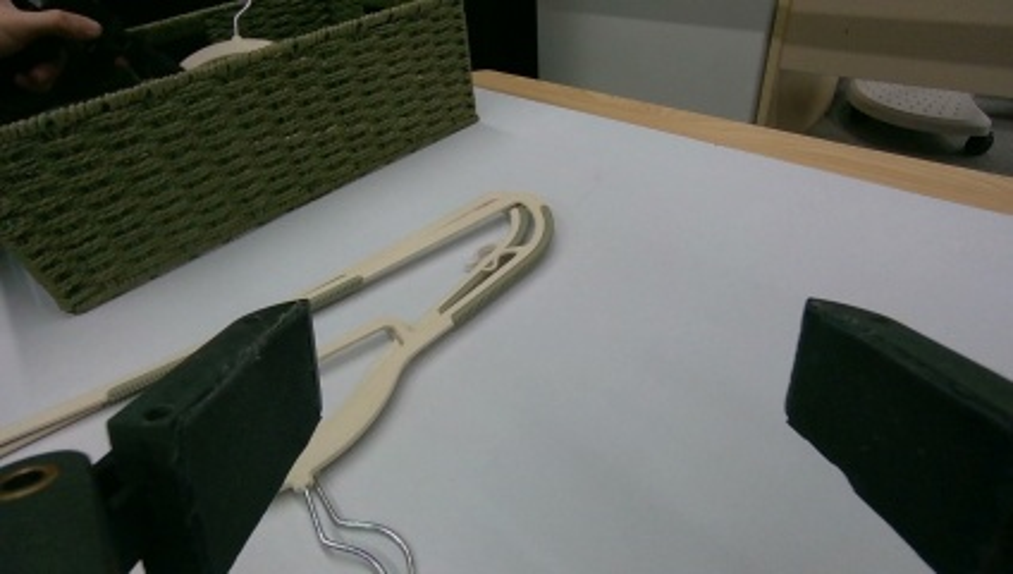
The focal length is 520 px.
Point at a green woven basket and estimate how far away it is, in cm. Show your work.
Pixel: (149, 171)
Opposite edges: (205, 68), (276, 215)
Apparent span = sqrt((276 - 205)^2 + (215 - 68)^2) = 163 px
Real span ≈ 11.2 cm
Depth = focal length * real span / apparent span = 520 * 11.2 / 163 = 35.7 cm
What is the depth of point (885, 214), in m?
0.327
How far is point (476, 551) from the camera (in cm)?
19.7
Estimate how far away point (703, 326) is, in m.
0.271
